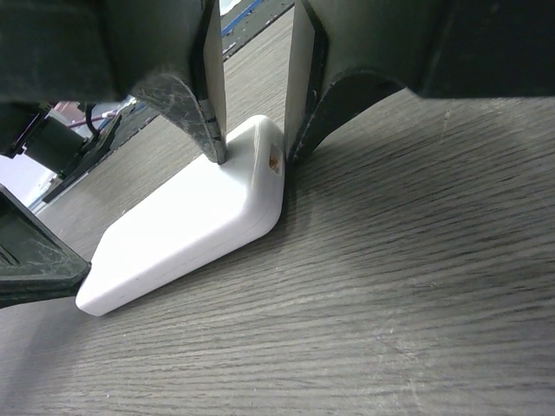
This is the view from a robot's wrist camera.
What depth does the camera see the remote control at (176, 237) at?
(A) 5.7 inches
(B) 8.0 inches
(A)
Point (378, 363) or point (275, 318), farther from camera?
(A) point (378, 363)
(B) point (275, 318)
(B)
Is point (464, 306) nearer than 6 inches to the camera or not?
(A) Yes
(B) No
(A)
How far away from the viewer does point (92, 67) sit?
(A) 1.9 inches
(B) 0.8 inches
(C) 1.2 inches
(C)
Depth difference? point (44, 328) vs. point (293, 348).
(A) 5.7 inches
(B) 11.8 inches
(A)
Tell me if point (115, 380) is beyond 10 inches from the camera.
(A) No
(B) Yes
(A)
